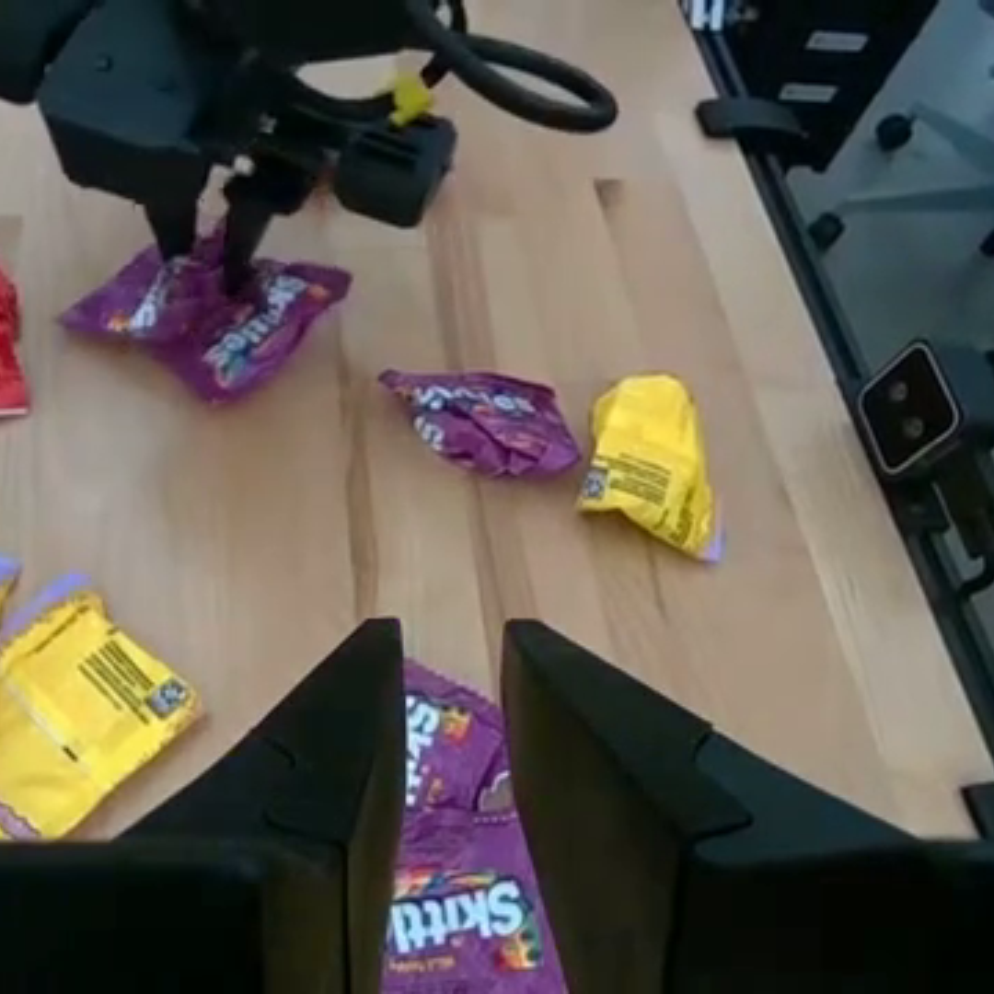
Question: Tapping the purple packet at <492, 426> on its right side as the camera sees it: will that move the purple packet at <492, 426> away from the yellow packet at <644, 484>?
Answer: yes

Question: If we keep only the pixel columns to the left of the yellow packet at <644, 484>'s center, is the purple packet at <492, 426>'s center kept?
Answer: yes

